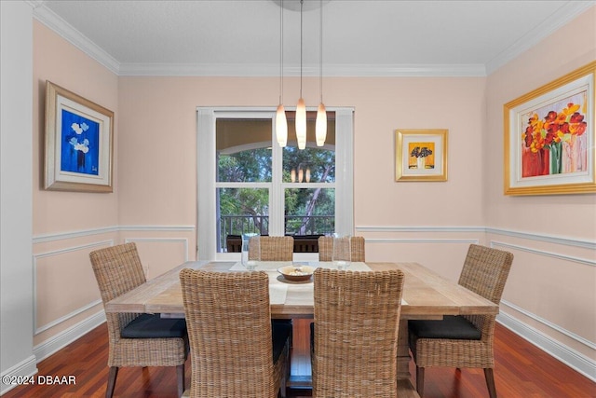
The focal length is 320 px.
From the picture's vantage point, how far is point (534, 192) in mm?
2789

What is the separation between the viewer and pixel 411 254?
3.60m

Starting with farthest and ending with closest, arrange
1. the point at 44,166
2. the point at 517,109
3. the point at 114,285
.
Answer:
the point at 517,109 > the point at 44,166 > the point at 114,285

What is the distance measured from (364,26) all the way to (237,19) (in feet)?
3.48

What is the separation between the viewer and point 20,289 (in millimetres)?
2195

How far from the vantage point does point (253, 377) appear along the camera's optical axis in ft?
4.71

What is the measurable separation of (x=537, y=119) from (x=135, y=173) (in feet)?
13.0

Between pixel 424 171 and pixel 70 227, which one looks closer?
pixel 70 227

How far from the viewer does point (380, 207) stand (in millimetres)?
3609

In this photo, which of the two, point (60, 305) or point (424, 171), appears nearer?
point (60, 305)

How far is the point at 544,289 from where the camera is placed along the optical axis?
2723mm

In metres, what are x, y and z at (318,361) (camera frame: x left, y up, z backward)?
(-0.09, -0.73, -1.46)

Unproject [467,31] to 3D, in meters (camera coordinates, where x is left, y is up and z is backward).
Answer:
(-1.49, 1.47, -2.83)

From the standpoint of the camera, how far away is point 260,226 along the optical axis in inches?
147

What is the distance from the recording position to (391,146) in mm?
3596

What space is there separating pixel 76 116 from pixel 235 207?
172 cm

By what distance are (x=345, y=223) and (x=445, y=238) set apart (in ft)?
3.70

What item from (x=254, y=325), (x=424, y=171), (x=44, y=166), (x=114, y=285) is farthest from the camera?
(x=424, y=171)

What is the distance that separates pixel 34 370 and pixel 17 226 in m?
1.03

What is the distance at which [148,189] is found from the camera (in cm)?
360

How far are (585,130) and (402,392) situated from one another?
2.24 m

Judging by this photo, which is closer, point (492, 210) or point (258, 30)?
point (258, 30)

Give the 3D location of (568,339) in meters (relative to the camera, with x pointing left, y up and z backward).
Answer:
(-2.06, -1.07, -2.46)
